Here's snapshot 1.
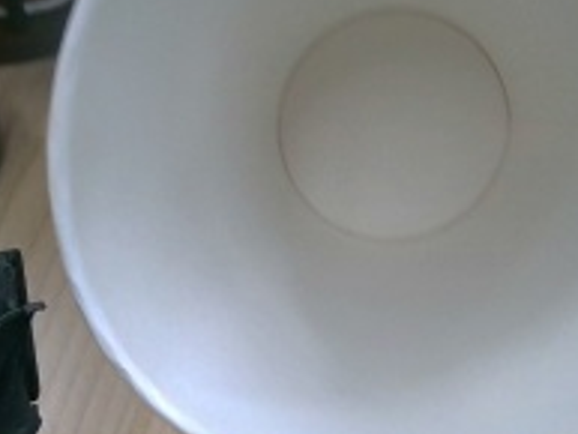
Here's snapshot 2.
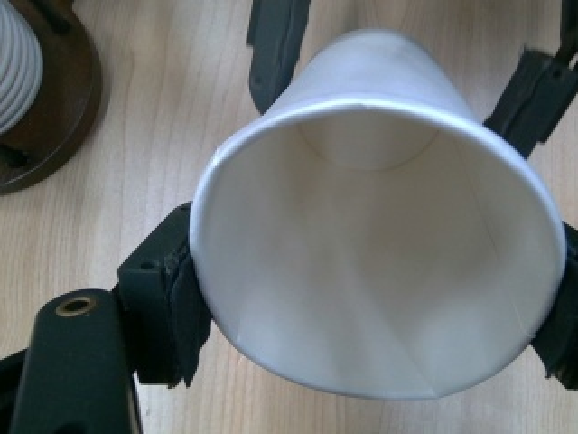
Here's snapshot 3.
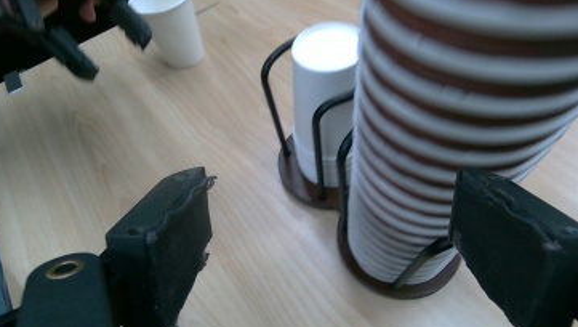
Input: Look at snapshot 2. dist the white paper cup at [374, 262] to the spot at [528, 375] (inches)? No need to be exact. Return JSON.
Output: {"answer_in": 5}
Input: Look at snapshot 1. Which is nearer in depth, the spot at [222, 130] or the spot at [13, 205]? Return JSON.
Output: {"answer": "spot at [222, 130]"}
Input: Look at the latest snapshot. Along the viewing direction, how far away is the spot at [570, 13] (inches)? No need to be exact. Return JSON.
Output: {"answer_in": 3}
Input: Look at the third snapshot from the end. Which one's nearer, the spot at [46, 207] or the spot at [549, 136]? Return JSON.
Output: {"answer": "spot at [549, 136]"}
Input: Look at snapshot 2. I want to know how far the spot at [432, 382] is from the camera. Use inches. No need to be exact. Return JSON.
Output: {"answer_in": 3}
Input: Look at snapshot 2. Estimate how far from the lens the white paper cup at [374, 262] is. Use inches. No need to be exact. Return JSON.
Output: {"answer_in": 4}
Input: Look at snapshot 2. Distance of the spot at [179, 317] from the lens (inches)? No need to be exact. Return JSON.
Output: {"answer_in": 3}
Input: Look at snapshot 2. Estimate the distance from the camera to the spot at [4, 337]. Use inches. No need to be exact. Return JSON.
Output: {"answer_in": 7}
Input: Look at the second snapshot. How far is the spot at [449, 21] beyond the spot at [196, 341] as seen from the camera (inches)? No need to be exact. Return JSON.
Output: {"answer_in": 5}
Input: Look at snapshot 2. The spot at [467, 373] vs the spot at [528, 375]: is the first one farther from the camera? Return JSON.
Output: {"answer": false}
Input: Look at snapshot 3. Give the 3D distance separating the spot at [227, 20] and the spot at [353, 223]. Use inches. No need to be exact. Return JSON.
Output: {"answer_in": 17}
